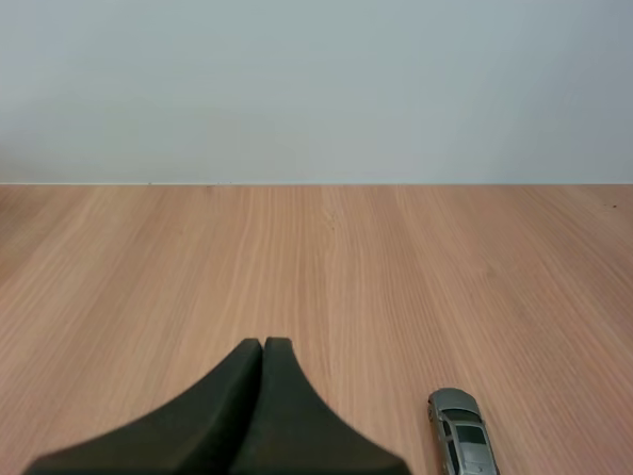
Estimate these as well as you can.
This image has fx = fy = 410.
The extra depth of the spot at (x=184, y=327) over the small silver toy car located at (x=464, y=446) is 10cm.
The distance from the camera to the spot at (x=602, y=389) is 26cm.
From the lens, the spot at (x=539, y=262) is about 37cm away.
